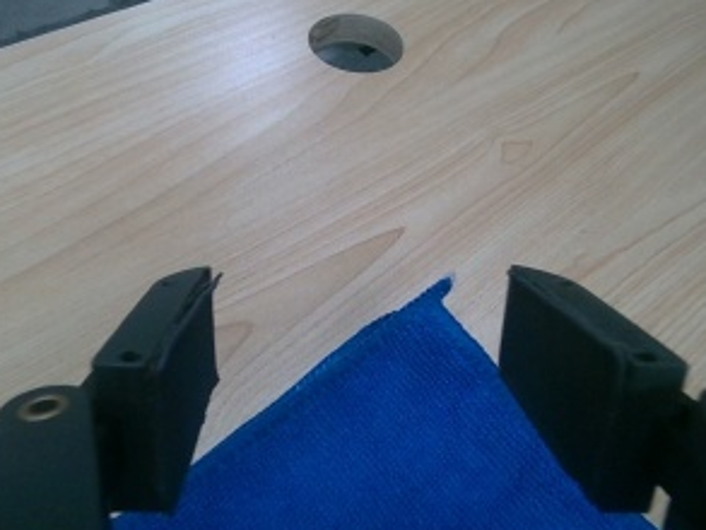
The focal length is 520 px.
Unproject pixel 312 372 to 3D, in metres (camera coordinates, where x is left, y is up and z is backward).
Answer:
(0.014, -0.035, -0.169)

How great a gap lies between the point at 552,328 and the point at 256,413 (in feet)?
0.335

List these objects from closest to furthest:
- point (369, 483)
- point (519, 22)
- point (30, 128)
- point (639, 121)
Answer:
1. point (369, 483)
2. point (30, 128)
3. point (639, 121)
4. point (519, 22)

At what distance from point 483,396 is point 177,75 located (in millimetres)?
193

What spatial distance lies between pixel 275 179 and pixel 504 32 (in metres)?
0.168

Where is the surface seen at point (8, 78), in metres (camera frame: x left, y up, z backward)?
(0.156, 0.085, -0.222)

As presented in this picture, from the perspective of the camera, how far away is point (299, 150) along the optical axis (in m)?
0.225

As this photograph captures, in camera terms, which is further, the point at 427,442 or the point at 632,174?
the point at 632,174

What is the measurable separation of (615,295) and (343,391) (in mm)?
117

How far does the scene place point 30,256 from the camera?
17.7 centimetres

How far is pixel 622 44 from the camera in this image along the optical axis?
305 mm

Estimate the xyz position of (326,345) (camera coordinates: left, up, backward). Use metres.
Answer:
(0.009, -0.027, -0.178)

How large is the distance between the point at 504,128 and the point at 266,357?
15.8 cm

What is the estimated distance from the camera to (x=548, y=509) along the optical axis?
0.505 ft

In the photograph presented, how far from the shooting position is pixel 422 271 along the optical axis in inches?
7.90

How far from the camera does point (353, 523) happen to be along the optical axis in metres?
0.143

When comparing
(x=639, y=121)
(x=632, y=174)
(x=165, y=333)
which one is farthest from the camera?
(x=639, y=121)

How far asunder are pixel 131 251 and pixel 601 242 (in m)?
0.186

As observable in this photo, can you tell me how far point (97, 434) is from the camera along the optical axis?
62 millimetres

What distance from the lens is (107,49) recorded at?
0.242 m

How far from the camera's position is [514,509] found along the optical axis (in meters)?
0.152

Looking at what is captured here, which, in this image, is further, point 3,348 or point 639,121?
point 639,121

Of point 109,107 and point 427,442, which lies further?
point 109,107
